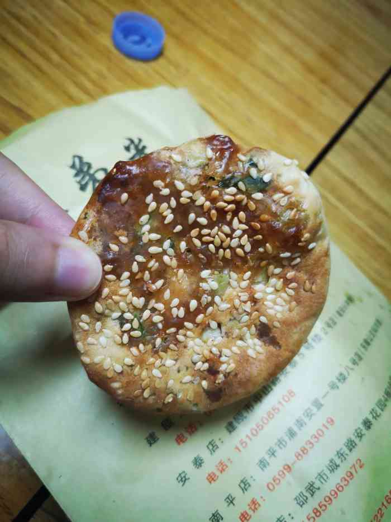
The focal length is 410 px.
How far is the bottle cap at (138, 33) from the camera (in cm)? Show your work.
Opposite edges: (111, 36), (165, 36)
Physical span ≈ 3.4 cm
Apparent span = 165 − 111 = 54 px
Distance from the camera = focal length × physical span / apparent span = 410 × 3.4 / 54 = 25.8 cm
